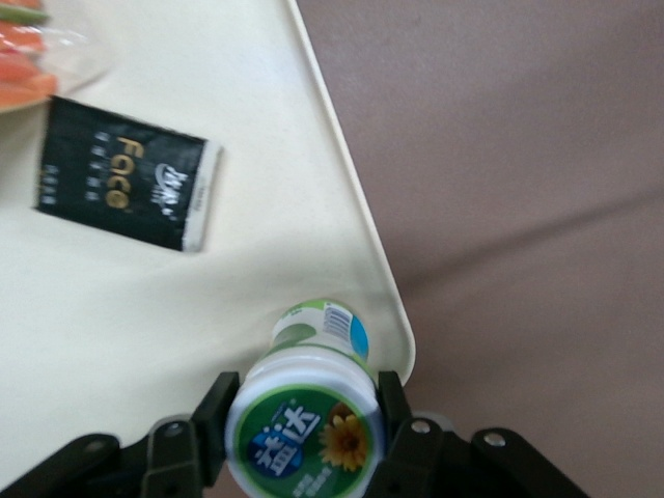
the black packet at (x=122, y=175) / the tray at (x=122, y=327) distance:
9.2 cm
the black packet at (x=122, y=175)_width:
5.1 cm
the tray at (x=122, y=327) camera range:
22.1 cm
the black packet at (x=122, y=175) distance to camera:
17.7 cm
